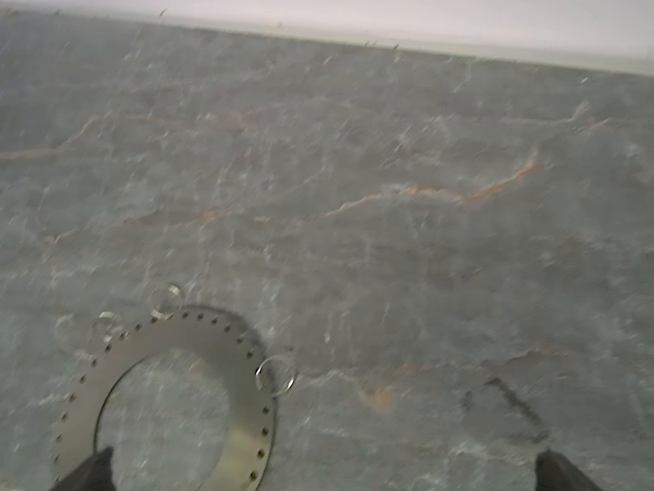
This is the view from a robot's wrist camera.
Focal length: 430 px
* **range to the point at (538, 184):** 0.33 m
* **range to the point at (229, 15):** 0.46 m
* **range to the point at (448, 473):** 0.25 m
